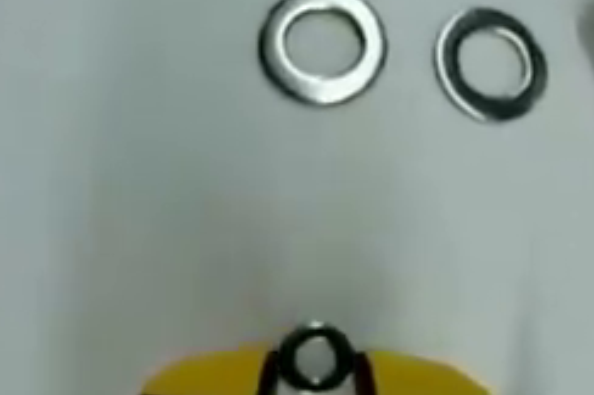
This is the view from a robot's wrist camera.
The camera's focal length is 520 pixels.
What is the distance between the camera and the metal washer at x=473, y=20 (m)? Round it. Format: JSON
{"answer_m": 0.15}
